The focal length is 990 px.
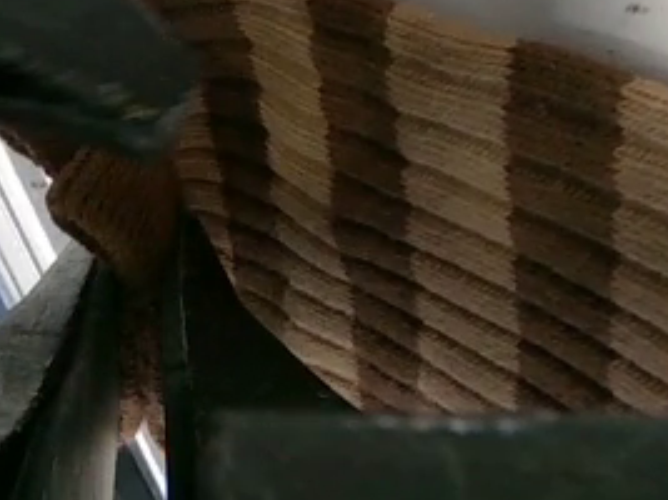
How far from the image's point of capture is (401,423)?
35 millimetres

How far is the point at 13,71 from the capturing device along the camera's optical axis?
67 mm

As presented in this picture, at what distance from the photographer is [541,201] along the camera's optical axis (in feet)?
0.32

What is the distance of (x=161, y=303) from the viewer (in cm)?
12.6

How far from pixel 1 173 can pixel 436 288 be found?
0.16 m

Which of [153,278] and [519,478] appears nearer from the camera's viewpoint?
[519,478]

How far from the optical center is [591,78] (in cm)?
8.9

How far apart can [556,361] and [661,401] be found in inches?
0.48

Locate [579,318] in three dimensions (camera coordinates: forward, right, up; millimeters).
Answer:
(103, 24, -6)

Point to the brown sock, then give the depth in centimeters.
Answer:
(561,168), 9.4 centimeters

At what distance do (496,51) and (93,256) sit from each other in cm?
5.7

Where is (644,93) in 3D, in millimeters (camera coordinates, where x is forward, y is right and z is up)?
(86, 26, 13)

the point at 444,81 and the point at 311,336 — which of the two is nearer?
the point at 444,81

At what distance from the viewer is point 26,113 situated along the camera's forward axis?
71 mm

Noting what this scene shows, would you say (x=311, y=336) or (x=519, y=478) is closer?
(x=519, y=478)

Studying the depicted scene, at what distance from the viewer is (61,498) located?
8.2cm

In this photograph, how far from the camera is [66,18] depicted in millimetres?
71

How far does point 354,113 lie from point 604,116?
31 millimetres
